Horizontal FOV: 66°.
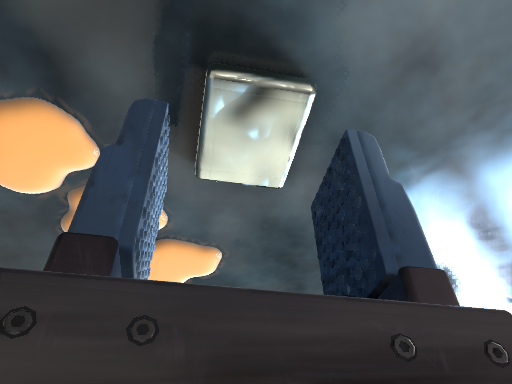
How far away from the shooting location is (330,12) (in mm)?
114

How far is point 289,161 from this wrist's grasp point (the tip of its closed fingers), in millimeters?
21

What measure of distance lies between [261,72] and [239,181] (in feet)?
0.15

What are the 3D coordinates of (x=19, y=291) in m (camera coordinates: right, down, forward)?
(-0.036, 0.015, 0.060)

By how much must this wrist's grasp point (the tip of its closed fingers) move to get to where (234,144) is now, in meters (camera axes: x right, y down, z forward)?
(-0.005, -0.006, 0.008)

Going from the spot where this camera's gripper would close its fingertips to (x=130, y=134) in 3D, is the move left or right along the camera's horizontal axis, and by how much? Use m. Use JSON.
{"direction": "left", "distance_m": 0.030}

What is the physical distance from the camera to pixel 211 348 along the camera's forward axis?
0.197 feet

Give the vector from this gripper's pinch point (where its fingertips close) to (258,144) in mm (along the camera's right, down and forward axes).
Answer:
(3, -6, 8)

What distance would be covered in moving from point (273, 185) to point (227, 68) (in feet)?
0.17

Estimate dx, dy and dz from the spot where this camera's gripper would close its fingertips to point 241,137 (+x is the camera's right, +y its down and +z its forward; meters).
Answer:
(-0.003, -0.009, 0.006)

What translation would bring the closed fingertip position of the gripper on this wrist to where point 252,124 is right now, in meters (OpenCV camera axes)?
(0.001, -0.012, 0.002)

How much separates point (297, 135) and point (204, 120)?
0.107ft

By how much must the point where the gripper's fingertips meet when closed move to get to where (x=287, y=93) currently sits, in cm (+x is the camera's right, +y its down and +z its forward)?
(1.2, -2.1, -0.7)

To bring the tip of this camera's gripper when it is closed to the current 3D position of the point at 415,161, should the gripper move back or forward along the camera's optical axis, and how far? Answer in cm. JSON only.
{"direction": "forward", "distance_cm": 2.7}

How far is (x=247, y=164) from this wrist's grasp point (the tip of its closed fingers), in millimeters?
15

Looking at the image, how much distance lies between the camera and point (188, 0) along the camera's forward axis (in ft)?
0.36

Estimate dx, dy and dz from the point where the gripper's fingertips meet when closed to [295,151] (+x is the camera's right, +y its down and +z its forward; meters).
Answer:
(0.017, -0.004, 0.013)

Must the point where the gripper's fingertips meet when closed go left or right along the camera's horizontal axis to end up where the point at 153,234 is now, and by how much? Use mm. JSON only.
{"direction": "left", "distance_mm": 27}

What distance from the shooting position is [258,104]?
0.416 feet

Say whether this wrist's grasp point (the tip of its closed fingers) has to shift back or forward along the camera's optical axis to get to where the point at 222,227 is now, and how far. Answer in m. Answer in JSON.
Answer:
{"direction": "forward", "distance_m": 0.054}
